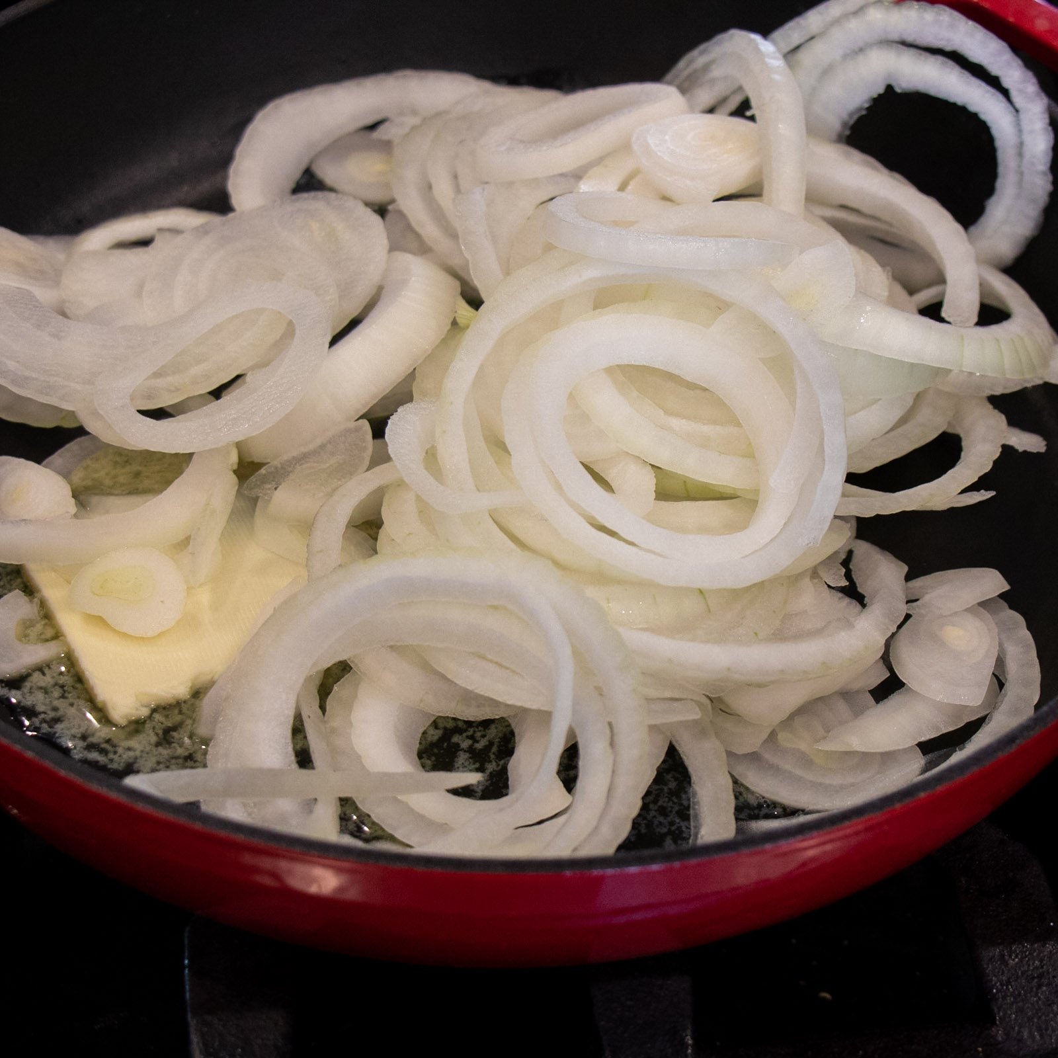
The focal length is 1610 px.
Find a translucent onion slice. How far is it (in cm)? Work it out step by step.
Position in the image: (467, 581)
Endpoints: (251, 641), (645, 727)
Span in the image = √((645 − 251)² + (727 − 641)²) = 403 px
Real span ≈ 7.2 cm
Distance from the camera = focal length × real span ÷ span in the image = 1610 × 7.2 ÷ 403 = 28.8 cm
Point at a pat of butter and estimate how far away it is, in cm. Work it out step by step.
Position in the image: (179, 645)
Endpoints: (79, 670), (299, 564)
Span in the image = √((299 − 79)² + (670 − 564)²) = 244 px
Real span ≈ 4.9 cm
Distance from the camera = focal length × real span ÷ span in the image = 1610 × 4.9 ÷ 244 = 32.3 cm
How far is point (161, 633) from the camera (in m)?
0.322
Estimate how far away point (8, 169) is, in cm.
39.7
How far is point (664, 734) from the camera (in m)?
0.307
